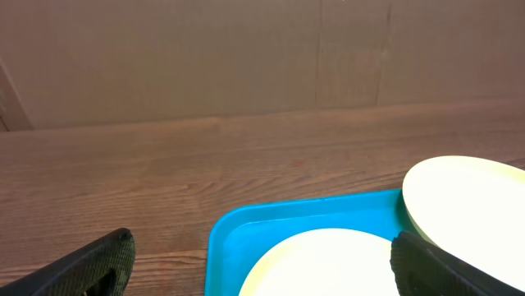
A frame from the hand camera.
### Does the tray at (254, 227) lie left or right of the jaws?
Left

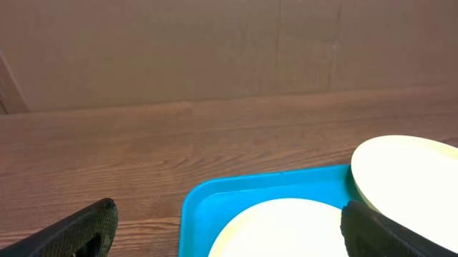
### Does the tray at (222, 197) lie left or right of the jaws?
Left

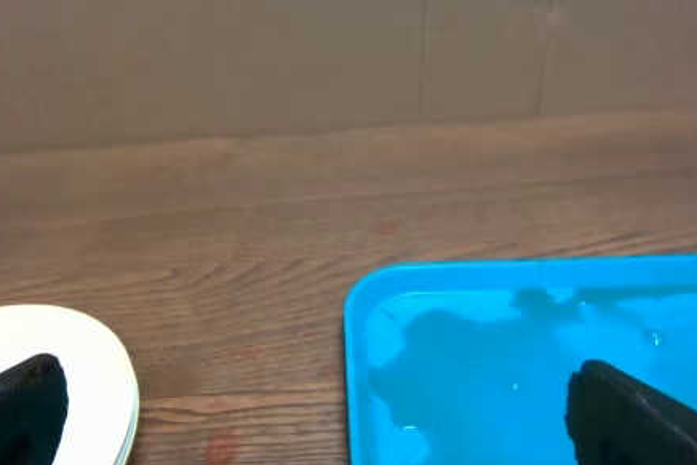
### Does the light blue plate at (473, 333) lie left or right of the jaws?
Right

